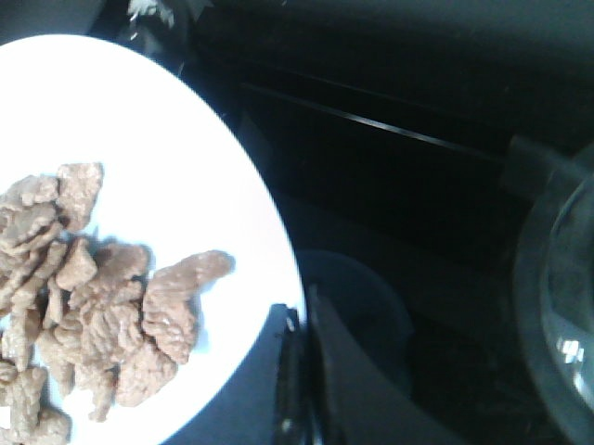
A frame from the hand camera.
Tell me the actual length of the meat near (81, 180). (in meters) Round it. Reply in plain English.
Measured along its longest side, the meat near (81, 180) is about 0.02 meters.
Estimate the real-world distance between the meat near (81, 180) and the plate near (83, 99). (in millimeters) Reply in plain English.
In the real scene, the meat near (81, 180) and the plate near (83, 99) are separated by 26 millimeters, point to point.
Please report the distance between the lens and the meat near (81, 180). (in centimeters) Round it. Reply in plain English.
The meat near (81, 180) appears at a camera distance of 14 centimeters.
